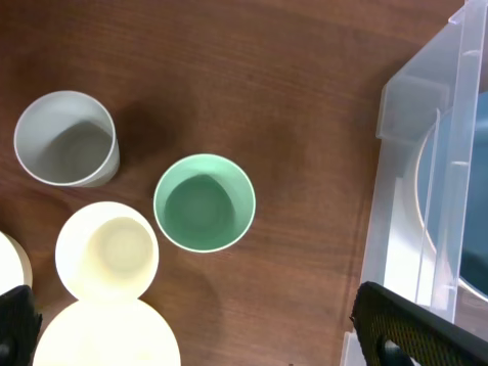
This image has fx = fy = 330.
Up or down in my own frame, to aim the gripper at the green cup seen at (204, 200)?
down

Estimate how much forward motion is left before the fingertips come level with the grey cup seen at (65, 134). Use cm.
roughly 24.1 centimeters

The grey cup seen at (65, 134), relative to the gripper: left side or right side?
left

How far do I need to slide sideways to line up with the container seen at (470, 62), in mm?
right by 184 millimeters

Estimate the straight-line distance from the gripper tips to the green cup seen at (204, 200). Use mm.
roughly 244 millimeters

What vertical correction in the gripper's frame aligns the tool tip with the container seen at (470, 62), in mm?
up by 49 millimeters

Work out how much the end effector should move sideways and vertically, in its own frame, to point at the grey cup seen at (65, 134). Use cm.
left by 12.9 centimeters / down by 2.6 centimeters

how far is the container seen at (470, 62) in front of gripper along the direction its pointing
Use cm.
roughly 16.6 centimeters

